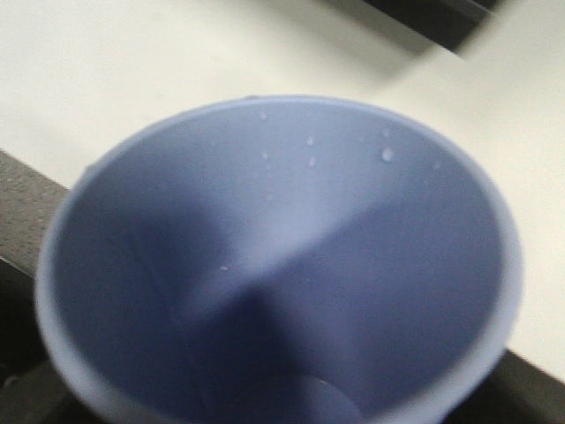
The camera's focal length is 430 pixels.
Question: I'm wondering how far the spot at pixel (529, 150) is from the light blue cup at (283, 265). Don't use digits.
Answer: Twenty-four centimetres.

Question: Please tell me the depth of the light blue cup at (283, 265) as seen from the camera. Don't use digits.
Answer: Thirteen centimetres.

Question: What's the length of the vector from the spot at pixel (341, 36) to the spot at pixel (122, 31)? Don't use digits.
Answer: Seventeen centimetres.

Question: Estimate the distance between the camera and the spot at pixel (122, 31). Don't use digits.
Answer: Thirty-four centimetres.

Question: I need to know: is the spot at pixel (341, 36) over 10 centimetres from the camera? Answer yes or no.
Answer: Yes.

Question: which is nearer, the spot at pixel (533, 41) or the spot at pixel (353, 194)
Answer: The spot at pixel (353, 194).

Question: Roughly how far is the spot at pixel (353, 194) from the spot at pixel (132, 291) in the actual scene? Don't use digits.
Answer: Six centimetres.

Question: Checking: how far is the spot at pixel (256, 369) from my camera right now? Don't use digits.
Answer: Fifteen centimetres.

